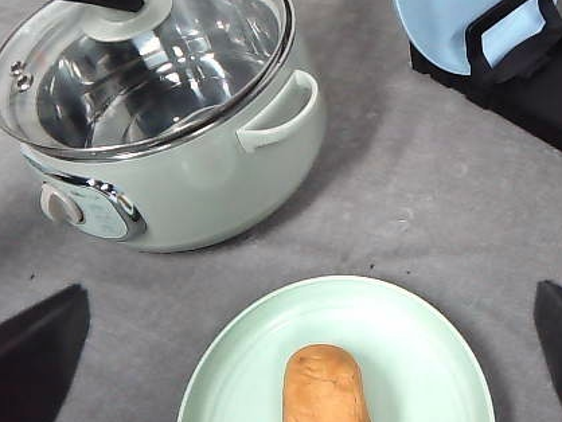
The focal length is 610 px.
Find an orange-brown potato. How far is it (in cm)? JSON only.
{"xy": [324, 414], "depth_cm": 35.6}
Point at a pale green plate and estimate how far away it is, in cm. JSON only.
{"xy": [424, 381], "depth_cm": 40.0}
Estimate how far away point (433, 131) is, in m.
0.553
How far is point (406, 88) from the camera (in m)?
0.598
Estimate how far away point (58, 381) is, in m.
0.101
